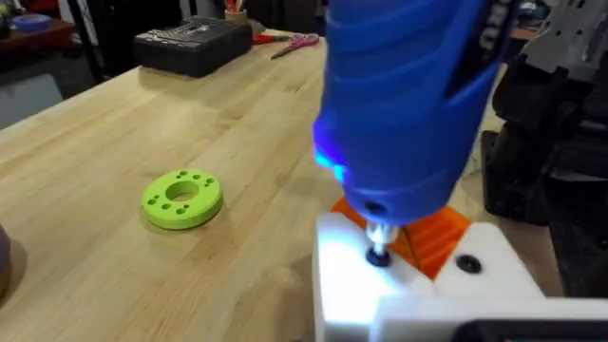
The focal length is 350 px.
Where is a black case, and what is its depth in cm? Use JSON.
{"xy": [195, 43], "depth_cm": 70.5}
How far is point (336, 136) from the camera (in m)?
0.12
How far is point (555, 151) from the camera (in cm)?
39.7
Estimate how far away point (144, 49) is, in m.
0.73
